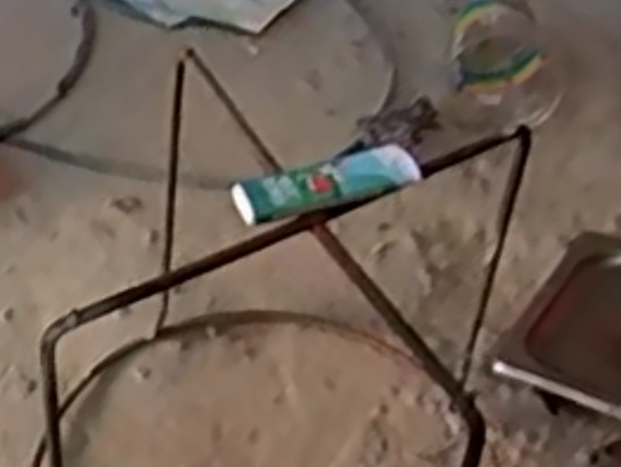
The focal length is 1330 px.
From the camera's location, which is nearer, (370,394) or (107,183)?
(370,394)

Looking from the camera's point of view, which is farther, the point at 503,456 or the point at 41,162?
the point at 41,162

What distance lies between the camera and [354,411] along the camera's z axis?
0.83 m

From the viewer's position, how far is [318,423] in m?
0.83

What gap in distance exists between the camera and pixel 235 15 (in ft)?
3.52

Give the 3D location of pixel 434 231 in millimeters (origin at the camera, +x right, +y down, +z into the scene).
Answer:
(86, -1, 948)

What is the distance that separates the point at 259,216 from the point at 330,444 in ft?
0.91

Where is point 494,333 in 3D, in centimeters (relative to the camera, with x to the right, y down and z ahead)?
(11.9, 6.5, 88.2)

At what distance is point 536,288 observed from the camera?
0.92 meters

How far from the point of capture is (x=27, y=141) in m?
0.96

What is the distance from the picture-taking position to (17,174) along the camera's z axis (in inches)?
36.68

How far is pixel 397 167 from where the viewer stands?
57.9cm

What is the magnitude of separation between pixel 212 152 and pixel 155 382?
196 mm

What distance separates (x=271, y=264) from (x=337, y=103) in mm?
181

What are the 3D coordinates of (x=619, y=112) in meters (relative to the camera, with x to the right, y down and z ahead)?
(0.236, -0.092, 1.057)

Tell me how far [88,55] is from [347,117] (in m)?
0.20

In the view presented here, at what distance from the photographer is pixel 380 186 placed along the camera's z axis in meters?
0.58

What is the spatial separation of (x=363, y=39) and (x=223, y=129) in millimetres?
177

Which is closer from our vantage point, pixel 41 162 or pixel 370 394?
pixel 370 394

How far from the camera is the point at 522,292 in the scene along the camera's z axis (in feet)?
3.02

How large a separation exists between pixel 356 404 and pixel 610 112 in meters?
0.36
